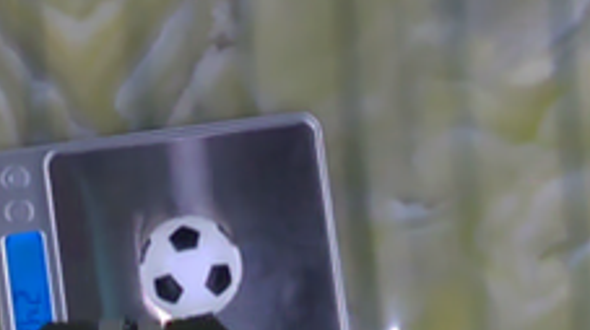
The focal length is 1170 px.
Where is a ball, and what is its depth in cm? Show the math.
Position in the image: (191, 253)
Edges: (139, 267), (240, 267)
Apparent size = 240 − 139 = 101 px
Real size ≈ 3.7 cm
Depth = focal length × real size / apparent size = 1170 × 3.7 / 101 = 42.9 cm
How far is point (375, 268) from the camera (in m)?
0.441
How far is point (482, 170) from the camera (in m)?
0.442
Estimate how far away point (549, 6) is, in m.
0.441
